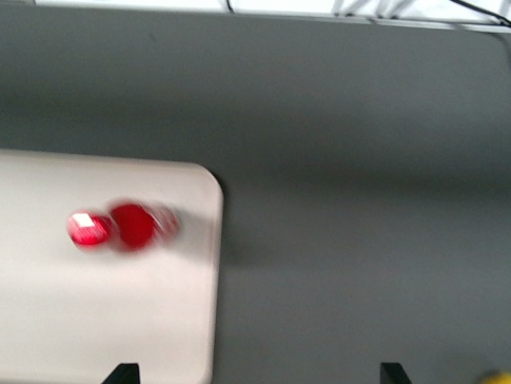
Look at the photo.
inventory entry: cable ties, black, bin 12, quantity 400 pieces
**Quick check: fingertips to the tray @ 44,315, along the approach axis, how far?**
12.0 inches

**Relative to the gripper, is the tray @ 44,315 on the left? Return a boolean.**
true

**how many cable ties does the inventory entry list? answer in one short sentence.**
the entry lists 400 pieces.

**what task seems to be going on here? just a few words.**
probably picking up or placing an object

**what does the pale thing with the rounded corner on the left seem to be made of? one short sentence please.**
it looks like smooth plastic.

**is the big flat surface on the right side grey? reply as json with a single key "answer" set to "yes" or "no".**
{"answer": "yes"}

